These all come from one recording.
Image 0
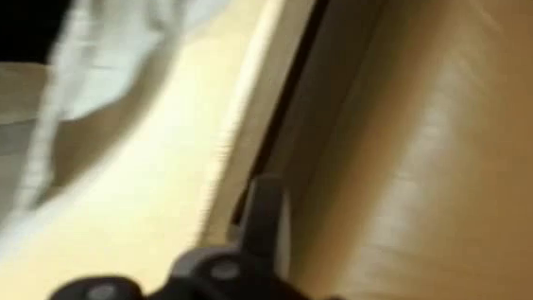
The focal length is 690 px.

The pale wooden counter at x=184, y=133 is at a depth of 73cm.
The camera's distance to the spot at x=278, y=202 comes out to 15cm.
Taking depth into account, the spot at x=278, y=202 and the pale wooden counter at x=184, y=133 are 59cm apart.
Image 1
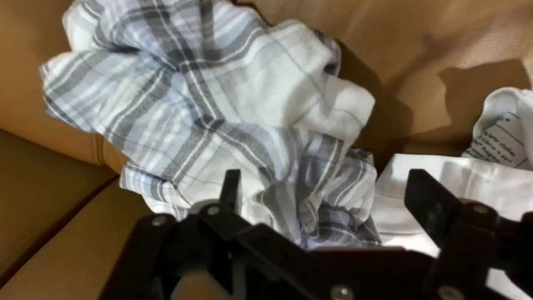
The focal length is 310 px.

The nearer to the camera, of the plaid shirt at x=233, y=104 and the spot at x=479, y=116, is the plaid shirt at x=233, y=104.
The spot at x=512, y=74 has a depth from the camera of 22cm.
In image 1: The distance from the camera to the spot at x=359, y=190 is 21cm.
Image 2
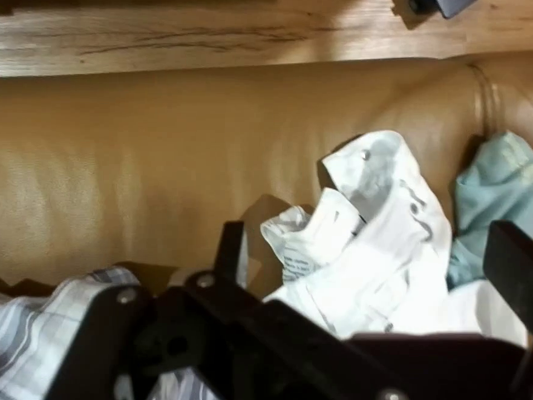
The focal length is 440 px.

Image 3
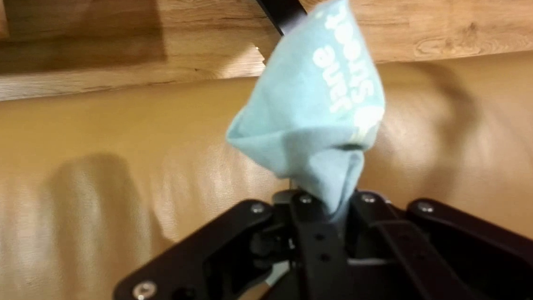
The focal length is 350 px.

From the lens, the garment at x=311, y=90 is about 12cm away.
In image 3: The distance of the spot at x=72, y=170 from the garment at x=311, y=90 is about 24cm.
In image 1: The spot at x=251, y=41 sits 18cm from the camera.
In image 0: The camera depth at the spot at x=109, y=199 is 75cm.
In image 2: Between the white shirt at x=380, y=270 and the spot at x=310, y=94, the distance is 17cm.
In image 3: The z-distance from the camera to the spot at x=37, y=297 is 27cm.
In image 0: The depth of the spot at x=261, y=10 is 68cm.
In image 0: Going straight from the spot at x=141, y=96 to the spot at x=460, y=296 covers 73cm.
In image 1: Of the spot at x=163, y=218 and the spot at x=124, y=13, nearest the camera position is the spot at x=163, y=218.
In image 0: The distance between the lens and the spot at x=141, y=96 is 27cm.
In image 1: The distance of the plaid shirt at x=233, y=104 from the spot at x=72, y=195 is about 42cm.
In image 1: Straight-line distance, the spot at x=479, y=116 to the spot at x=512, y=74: 4cm.
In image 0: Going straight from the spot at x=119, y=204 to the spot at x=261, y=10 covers 26cm.
